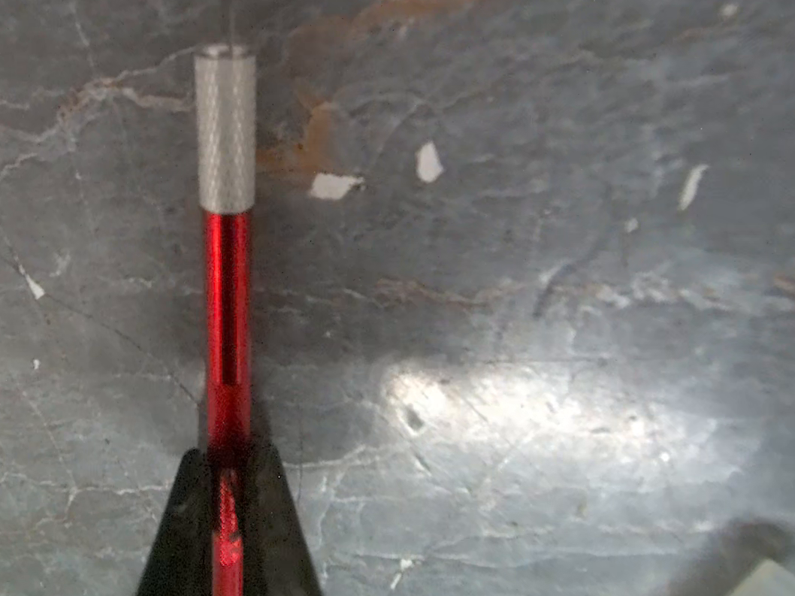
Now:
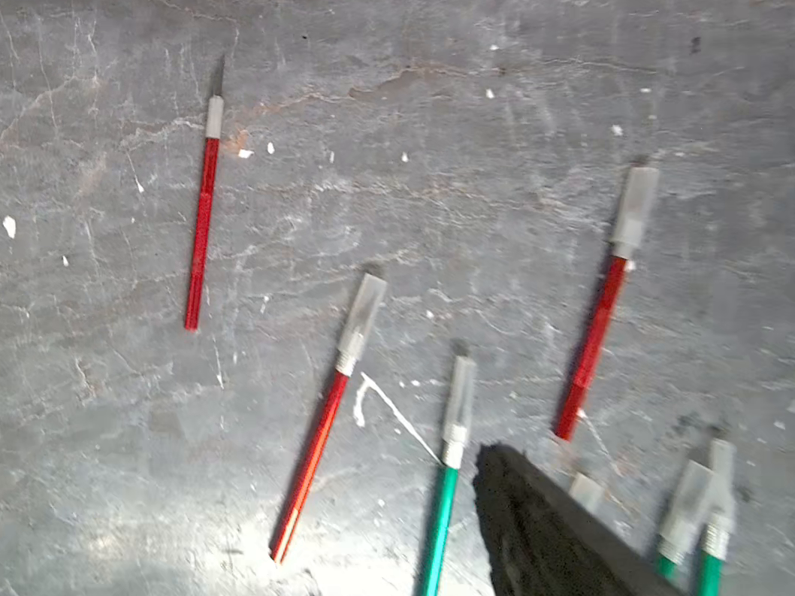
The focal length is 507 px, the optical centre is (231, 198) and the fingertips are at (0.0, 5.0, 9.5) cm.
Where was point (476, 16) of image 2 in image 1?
out of view
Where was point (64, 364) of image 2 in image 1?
out of view
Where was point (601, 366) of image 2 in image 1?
out of view
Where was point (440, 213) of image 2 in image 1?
out of view
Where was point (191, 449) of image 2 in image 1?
out of view
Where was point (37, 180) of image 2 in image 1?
out of view
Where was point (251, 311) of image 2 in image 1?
[363, 582]
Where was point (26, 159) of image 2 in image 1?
out of view
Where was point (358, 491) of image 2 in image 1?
out of view
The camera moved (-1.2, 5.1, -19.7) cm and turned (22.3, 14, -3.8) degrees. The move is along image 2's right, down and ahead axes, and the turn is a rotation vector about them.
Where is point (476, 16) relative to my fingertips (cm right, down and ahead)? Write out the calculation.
Same point in image 1: out of view, so can't triangulate
Depth by eye ≈ 27.7 cm
Right of the camera ≈ 13.4 cm
Down from the camera ≈ -9.3 cm
Offset = (right, down, depth) - fingertips = (13.4, -9.3, 27.7) - (0.0, 5.0, 9.5) = (13.4, -14.3, 18.2) cm
Would the fingertips close on that exact spot? no
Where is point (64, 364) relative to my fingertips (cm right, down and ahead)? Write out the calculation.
Same point in image 1: out of view, so can't triangulate
Depth by eye ≈ 26.2 cm
Right of the camera ≈ -8.6 cm
Down from the camera ≈ 8.1 cm
Offset = (right, down, depth) - fingertips = (-8.6, 8.1, 26.2) - (0.0, 5.0, 9.5) = (-8.6, 3.1, 16.7) cm
Would the fingertips close on that exact spot? no
